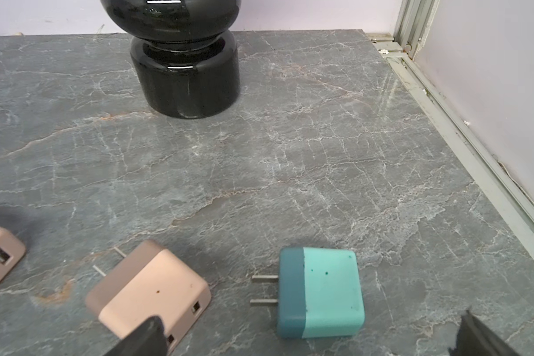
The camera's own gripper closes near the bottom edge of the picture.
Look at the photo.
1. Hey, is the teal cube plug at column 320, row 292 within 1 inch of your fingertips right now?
no
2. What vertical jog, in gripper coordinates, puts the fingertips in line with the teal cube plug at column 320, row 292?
42 mm down
